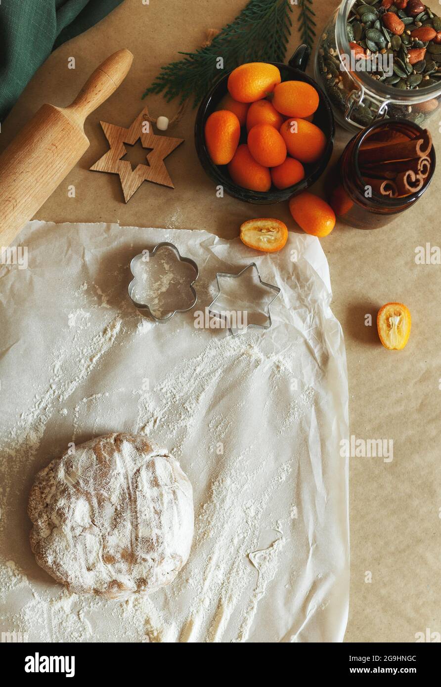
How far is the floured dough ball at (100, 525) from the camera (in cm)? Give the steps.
Opposite edges: (27, 514), (194, 514)
True span: about 13.1 cm
Apparent span = 194 - 27 = 167 px
Focal length: about 960 px
Depth = focal length * true span / apparent span = 960 * 13.1 / 167 = 75.3 cm
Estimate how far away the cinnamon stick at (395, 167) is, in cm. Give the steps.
Opposite edges: (360, 169), (431, 165)
True span: about 5.7 cm
Apparent span = sqrt((431 - 360)^2 + (169 - 165)^2) = 71 px
Depth = focal length * true span / apparent span = 960 * 5.7 / 71 = 77.1 cm
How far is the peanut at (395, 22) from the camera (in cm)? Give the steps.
Opposite edges: (383, 14), (403, 33)
True span: about 2.2 cm
Apparent span = sqrt((403 - 383)^2 + (33 - 14)^2) = 28 px
Depth = focal length * true span / apparent span = 960 * 2.2 / 28 = 75.4 cm
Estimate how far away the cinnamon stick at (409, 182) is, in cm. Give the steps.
Opposite edges: (395, 178), (426, 178)
True span: about 2.4 cm
Apparent span = 426 - 395 = 31 px
Depth = focal length * true span / apparent span = 960 * 2.4 / 31 = 74.3 cm
